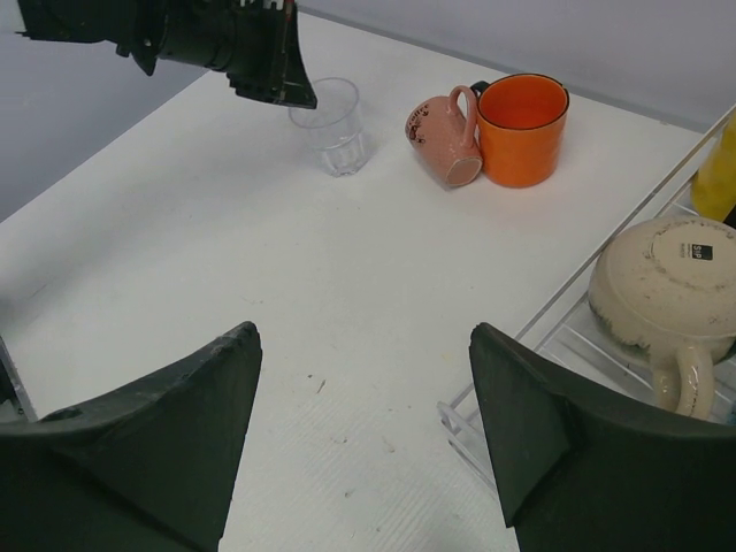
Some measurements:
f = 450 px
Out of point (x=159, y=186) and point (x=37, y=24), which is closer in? point (x=37, y=24)
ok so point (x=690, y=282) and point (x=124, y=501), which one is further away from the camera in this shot point (x=690, y=282)
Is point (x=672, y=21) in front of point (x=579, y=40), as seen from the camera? Yes.
